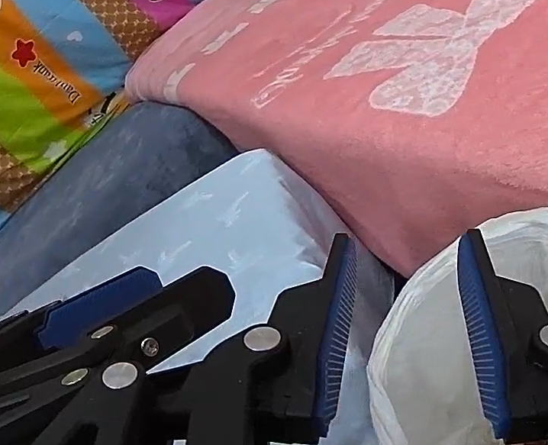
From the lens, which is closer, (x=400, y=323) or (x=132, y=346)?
(x=132, y=346)

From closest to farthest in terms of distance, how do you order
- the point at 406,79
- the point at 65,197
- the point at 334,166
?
the point at 406,79 → the point at 334,166 → the point at 65,197

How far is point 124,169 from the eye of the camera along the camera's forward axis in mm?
904

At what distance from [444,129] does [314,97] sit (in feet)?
0.64

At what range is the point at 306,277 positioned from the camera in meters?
0.42

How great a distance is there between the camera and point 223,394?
77 millimetres

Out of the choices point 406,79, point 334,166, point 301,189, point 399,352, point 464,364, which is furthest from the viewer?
point 301,189

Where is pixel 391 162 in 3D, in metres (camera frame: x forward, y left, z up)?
(0.433, -0.111, 0.056)

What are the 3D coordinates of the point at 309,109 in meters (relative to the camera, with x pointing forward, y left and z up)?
(0.532, -0.039, 0.129)

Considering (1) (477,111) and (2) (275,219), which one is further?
(2) (275,219)

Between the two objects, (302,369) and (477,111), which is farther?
(477,111)

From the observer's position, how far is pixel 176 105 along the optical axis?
3.148 feet

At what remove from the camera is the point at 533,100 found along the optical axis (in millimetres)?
343

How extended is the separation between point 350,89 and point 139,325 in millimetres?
428

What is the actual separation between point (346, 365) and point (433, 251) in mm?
197

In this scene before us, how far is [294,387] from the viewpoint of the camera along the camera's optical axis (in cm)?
8.2

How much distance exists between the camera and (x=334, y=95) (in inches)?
20.13

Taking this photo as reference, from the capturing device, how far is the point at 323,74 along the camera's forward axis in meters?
0.57

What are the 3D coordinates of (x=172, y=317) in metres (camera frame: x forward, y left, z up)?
(0.132, 0.030, -0.028)

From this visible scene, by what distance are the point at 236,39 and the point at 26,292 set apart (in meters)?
0.64

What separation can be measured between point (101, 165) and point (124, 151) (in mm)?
77

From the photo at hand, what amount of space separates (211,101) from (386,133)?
42.1 centimetres

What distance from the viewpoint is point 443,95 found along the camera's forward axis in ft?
1.36
